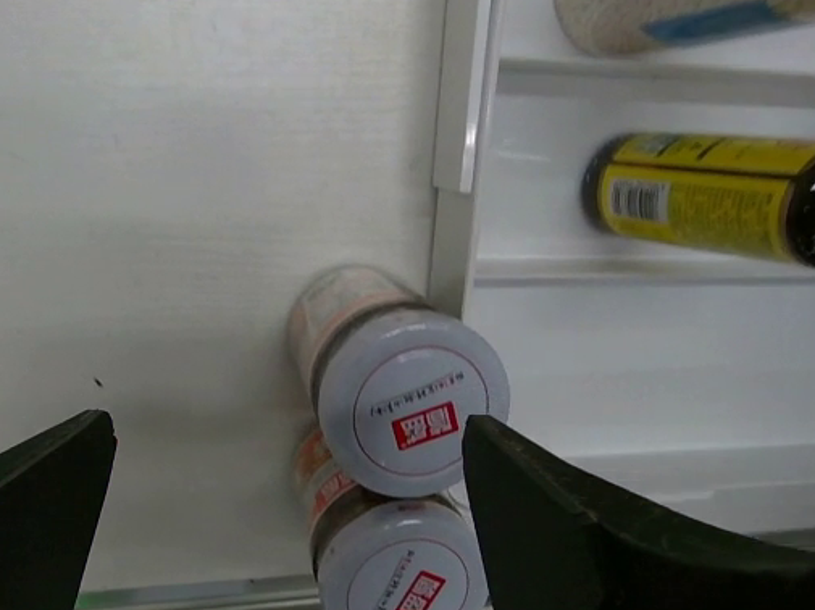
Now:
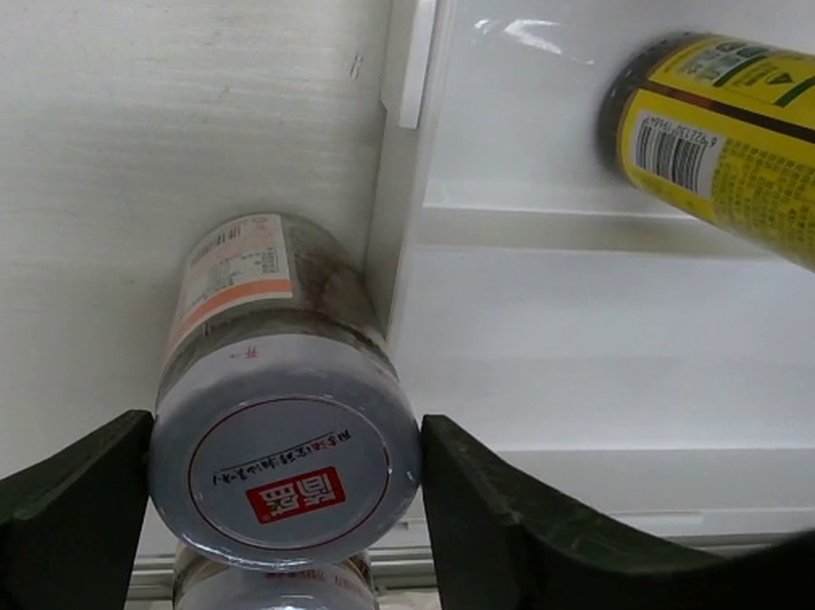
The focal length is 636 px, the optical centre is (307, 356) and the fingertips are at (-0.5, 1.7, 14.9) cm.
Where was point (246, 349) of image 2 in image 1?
[389, 318]
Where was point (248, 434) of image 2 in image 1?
[394, 376]
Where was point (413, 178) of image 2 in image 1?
[471, 226]
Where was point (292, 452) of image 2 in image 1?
[425, 389]
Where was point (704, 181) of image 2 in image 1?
[662, 212]
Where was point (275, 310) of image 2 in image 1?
[399, 303]
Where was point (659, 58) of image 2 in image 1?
[616, 147]
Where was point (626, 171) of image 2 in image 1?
[608, 222]
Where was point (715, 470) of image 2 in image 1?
[716, 464]
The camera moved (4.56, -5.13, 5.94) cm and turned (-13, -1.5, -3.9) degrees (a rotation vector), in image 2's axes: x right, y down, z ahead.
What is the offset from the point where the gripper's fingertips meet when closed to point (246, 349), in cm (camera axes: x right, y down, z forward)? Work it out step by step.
Match in image 1: (389, 318)
Lens distortion: small
Corrected for the turn = (389, 318) rotated by (13, 1.5, 3.9) degrees = (417, 175)
Disparity in y = 175 − 349 = -174 px
Pixels from centre = 175 − 356 = -181 px
Depth = (focal length × move down − pixels from centre × move ahead) ÷ disparity = (636 × (-5.13) − (-181) × 5.94) ÷ (-174) = (-3262.68 − (-1075.14)) ÷ (-174) = -2187.54 ÷ (-174) = 12.6 cm
Right of the camera = (x − centre x) × depth ÷ focal length = (246 − 307) × 12.6 ÷ 636 = -1.2 cm
Down from the camera = (y − centre y) × depth ÷ focal length = (349 − 356) × 12.6 ÷ 636 = -0.1 cm
From the fingertips = (right, down, depth) − fingertips = (-1.2, -0.1, 12.6) − (-0.5, 1.7, 14.9) = (-0.7, -1.8, -2.3) cm
Would the fingertips close on that exact spot? no
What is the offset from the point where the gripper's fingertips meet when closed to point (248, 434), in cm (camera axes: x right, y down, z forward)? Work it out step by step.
Match in image 1: (394, 376)
Lens distortion: small
Corrected for the turn = (394, 376) rotated by (13, 1.5, 3.9) degrees = (416, 237)
Disparity in y = 237 − 434 = -197 px
Pixels from centre = 237 − 356 = -119 px
Depth = (focal length × move down − pixels from centre × move ahead) ÷ disparity = (636 × (-5.13) − (-119) × 5.94) ÷ (-197) = (-3262.68 − (-706.86)) ÷ (-197) = -2555.82 ÷ (-197) = 13.0 cm
Right of the camera = (x − centre x) × depth ÷ focal length = (248 − 307) × 13.0 ÷ 636 = -1.2 cm
Down from the camera = (y − centre y) × depth ÷ focal length = (434 − 356) × 13.0 ÷ 636 = 1.6 cm
From the fingertips = (right, down, depth) − fingertips = (-1.2, 1.6, 13.0) − (-0.5, 1.7, 14.9) = (-0.7, -0.1, -1.9) cm
Would the fingertips close on that exact spot? maybe
